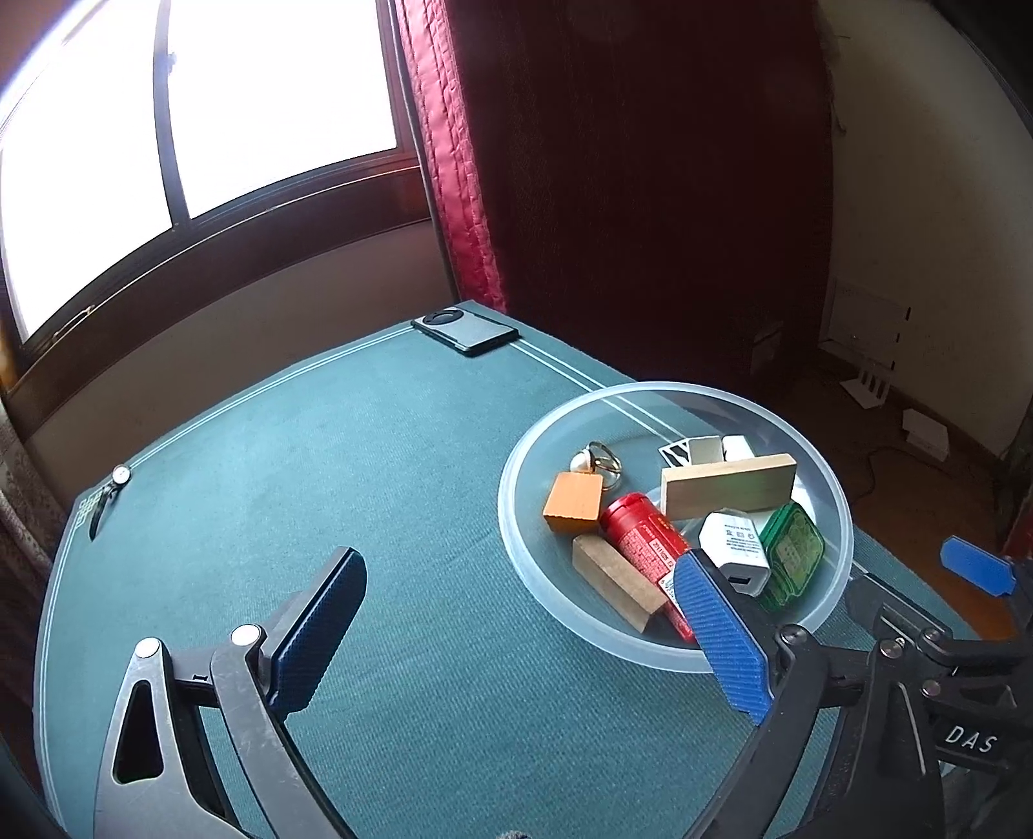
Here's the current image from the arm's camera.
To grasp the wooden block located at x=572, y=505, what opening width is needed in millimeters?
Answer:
around 30mm
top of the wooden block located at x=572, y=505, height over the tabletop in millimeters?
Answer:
around 38mm
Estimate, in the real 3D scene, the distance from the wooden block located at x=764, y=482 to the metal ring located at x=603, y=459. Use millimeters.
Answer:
around 111mm
